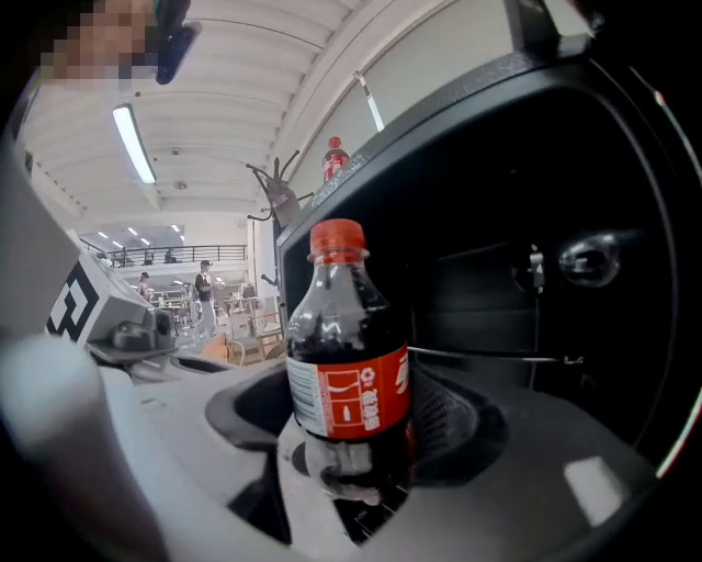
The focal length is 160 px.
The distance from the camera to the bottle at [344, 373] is 6 cm.
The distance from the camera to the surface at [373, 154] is 9 cm.
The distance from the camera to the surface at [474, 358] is 29 cm.
